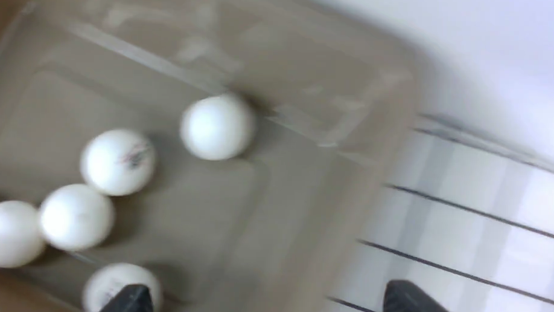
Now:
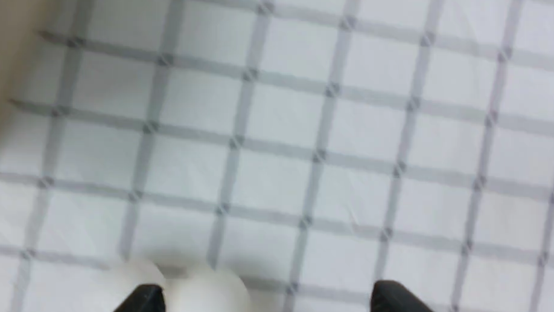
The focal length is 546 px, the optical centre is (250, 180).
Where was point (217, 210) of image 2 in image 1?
out of view
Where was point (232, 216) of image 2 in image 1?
out of view
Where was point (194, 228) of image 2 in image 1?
out of view
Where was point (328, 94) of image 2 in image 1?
out of view
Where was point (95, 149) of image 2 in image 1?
out of view
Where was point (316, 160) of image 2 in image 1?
out of view
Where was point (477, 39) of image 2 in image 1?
out of view
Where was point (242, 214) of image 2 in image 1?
out of view
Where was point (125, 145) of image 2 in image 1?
out of view
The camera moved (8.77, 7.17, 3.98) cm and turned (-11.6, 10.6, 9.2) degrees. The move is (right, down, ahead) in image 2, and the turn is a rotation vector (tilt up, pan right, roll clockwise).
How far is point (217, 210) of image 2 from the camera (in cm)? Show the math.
In image 1: out of view, so can't triangulate
Depth by eye: about 30.0 cm
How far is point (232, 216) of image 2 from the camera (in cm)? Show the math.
In image 1: out of view, so can't triangulate
Depth by eye: about 30.1 cm
